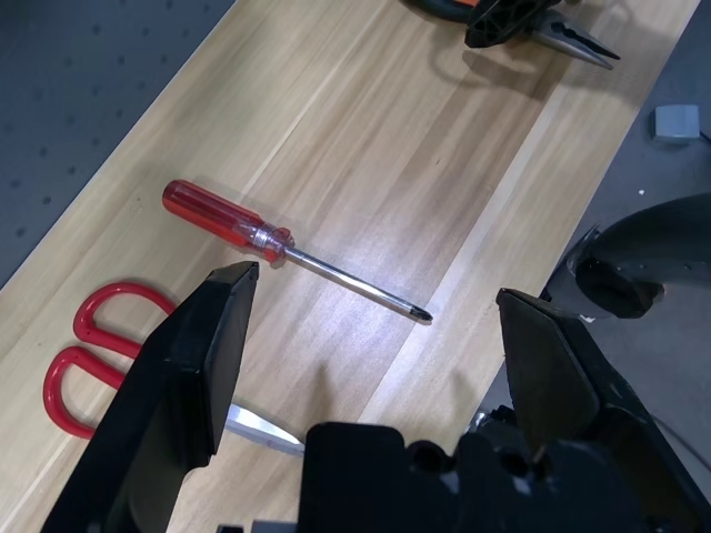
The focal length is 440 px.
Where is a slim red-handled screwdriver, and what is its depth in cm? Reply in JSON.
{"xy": [240, 227], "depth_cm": 26.9}
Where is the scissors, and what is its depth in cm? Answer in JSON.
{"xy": [242, 422], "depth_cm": 25.0}
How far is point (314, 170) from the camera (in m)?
0.283
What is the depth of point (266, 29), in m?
0.319
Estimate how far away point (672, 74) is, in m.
0.840
